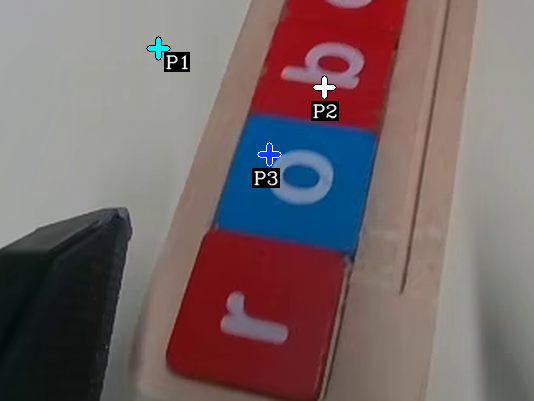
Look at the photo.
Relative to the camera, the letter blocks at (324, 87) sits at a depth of 15.3 centimetres.
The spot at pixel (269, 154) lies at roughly 14.4 centimetres from the camera.
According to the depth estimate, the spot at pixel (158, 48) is 17.6 centimetres from the camera.
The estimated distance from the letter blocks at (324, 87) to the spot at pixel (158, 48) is 5.1 centimetres.
